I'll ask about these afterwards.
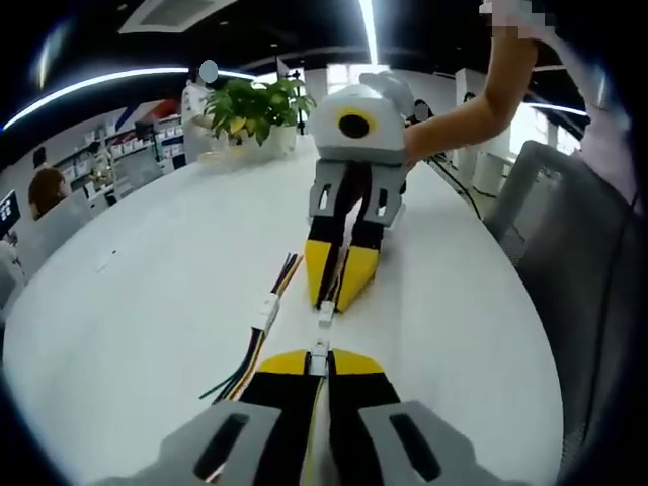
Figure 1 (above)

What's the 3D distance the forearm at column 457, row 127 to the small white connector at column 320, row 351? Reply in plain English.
Straight-line distance, the forearm at column 457, row 127 to the small white connector at column 320, row 351: 30.6 cm.
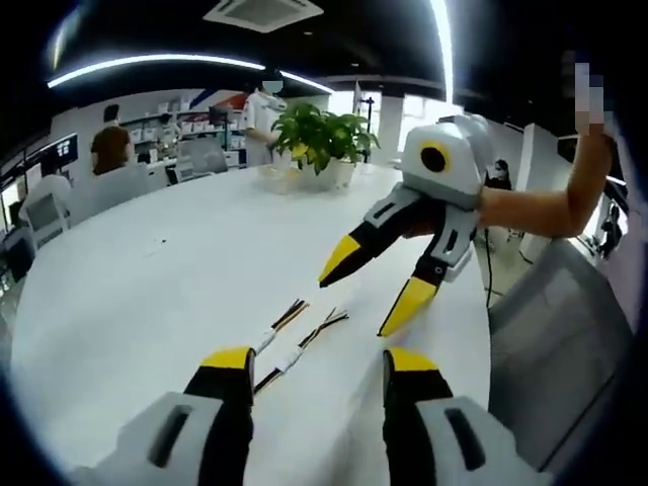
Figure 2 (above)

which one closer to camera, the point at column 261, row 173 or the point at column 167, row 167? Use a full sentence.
Between the point at column 261, row 173 and the point at column 167, row 167, the one more in the foreground is the point at column 261, row 173.
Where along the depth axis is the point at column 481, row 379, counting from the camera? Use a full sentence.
The distance between the camera and the point at column 481, row 379 comes out to 15.8 cm.
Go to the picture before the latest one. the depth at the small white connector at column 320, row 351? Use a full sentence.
The z-distance from the camera to the small white connector at column 320, row 351 is 11.7 cm.
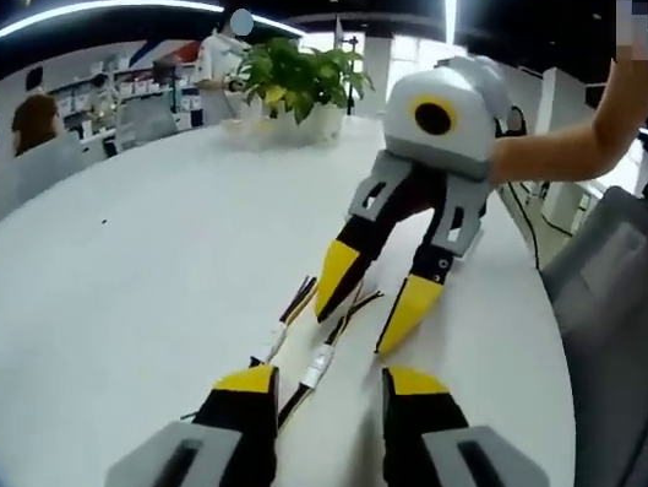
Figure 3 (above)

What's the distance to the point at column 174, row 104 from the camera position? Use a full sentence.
The z-distance from the camera to the point at column 174, row 104 is 332.0 cm.
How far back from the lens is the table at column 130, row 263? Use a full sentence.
The distance between the lens and the table at column 130, row 263 is 22.0 cm.
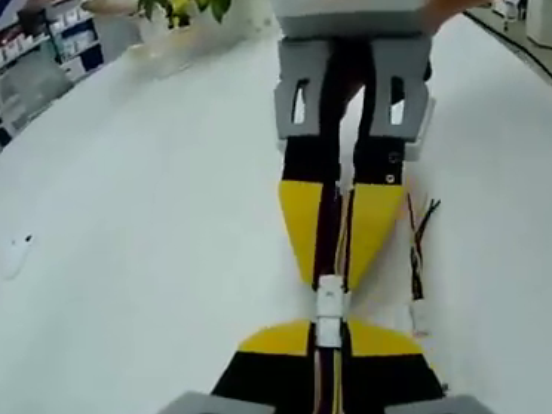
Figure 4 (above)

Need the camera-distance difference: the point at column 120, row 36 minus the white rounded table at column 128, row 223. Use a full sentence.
With the white rounded table at column 128, row 223 set to zero depth, the point at column 120, row 36 sits at 75.6 cm.
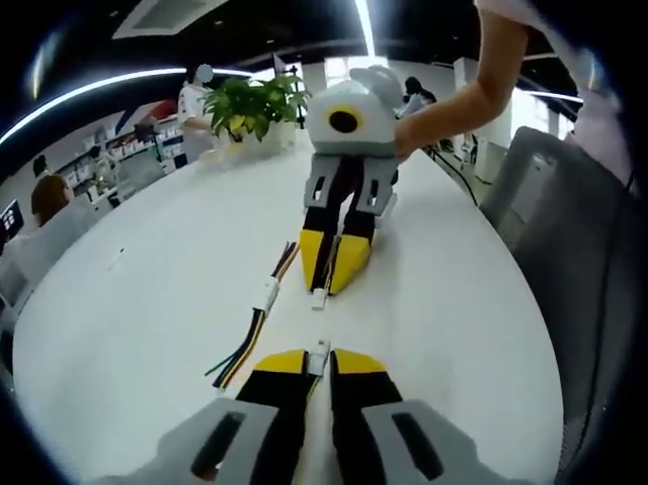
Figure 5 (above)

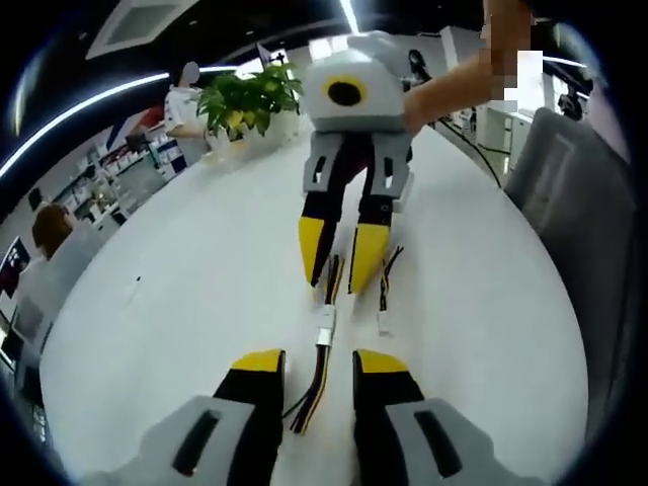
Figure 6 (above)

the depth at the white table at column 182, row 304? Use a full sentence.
From the viewpoint of this photo, the white table at column 182, row 304 is 20.6 cm away.
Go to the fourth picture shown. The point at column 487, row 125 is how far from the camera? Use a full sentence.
Seen from the camera, the point at column 487, row 125 lies at a depth of 22.9 cm.
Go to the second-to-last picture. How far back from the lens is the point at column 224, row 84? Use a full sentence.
From where the picture was taken, the point at column 224, row 84 is about 53.4 cm away.
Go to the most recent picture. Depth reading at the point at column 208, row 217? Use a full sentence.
The camera is separated from the point at column 208, row 217 by 36.1 cm.
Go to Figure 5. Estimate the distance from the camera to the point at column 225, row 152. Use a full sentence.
The point at column 225, row 152 has a depth from the camera of 60.8 cm.
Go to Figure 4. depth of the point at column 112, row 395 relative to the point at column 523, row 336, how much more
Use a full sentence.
The point at column 112, row 395 is farther from the camera than the point at column 523, row 336 by 3.2 cm.
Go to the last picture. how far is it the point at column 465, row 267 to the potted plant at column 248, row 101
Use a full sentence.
Taking depth into account, the point at column 465, row 267 and the potted plant at column 248, row 101 are 64.7 cm apart.
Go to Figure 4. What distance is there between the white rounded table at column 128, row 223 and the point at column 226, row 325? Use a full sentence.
The distance separating the white rounded table at column 128, row 223 and the point at column 226, row 325 is roughly 13.8 cm.
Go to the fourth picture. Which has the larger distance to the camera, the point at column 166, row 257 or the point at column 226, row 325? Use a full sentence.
Of the point at column 166, row 257 and the point at column 226, row 325, the camera is farther from the point at column 166, row 257.
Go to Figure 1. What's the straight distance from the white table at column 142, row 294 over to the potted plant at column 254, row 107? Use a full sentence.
From the white table at column 142, row 294 to the potted plant at column 254, row 107 it is 59.9 cm.
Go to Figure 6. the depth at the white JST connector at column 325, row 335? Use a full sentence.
Relative to the camera, the white JST connector at column 325, row 335 sits at a depth of 15.1 cm.
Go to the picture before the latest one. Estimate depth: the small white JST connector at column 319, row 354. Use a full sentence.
Relative to the camera, the small white JST connector at column 319, row 354 sits at a depth of 11.7 cm.
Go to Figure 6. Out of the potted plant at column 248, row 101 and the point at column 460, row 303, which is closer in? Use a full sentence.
The potted plant at column 248, row 101 and the point at column 460, row 303 differ in depth, and the closer of them is the point at column 460, row 303.
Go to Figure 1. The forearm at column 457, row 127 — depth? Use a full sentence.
Looking through the camera, the forearm at column 457, row 127 is about 21.0 cm away.
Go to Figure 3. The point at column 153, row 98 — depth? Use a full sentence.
The point at column 153, row 98 sits 180.5 cm from the camera.
